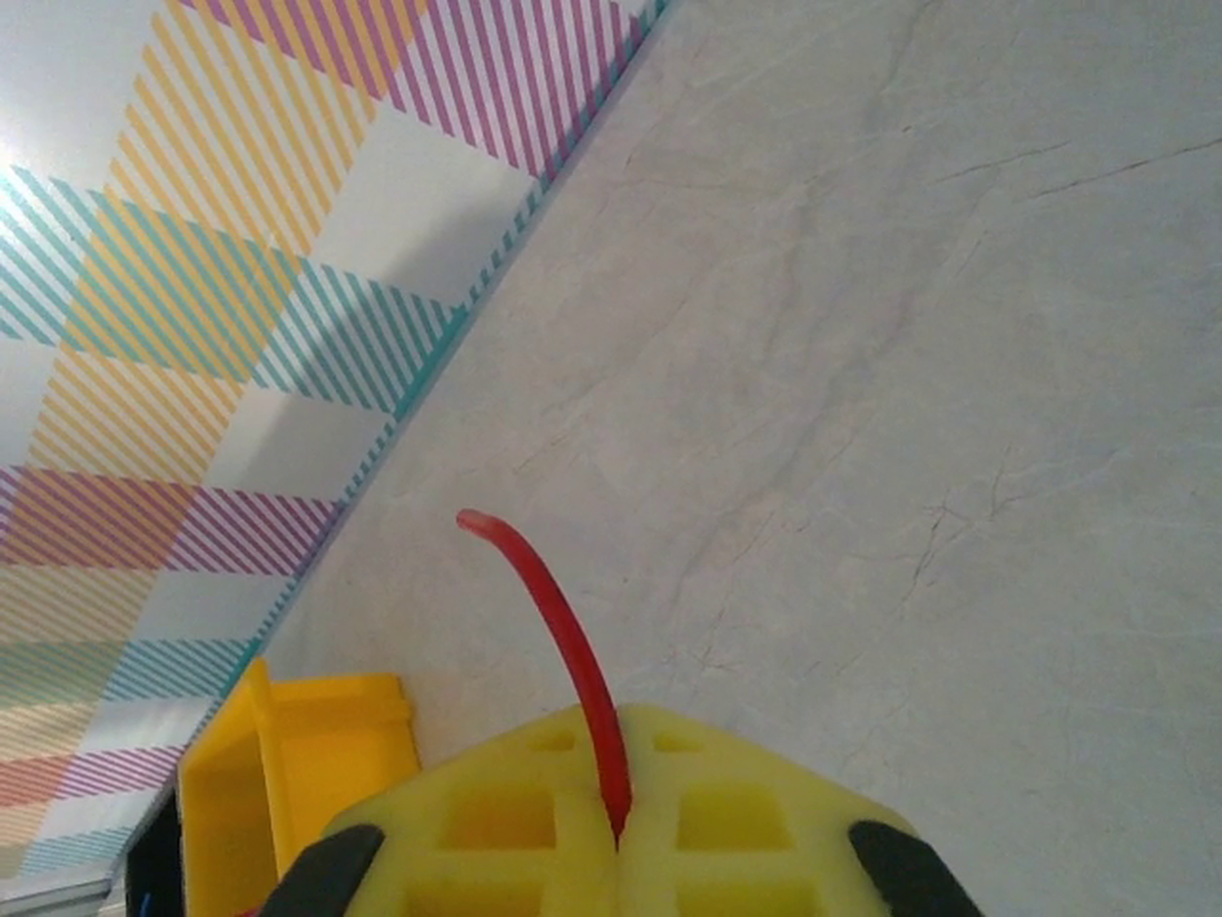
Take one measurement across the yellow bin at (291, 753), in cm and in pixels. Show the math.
Actual span: about 13.5 cm
Opposite edges: (184, 845), (385, 674)
Span in pixels = sqrt((385 - 184)^2 + (845 - 674)^2) = 264 px
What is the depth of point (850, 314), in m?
0.236
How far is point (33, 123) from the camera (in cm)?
28.7
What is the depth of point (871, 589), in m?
0.220
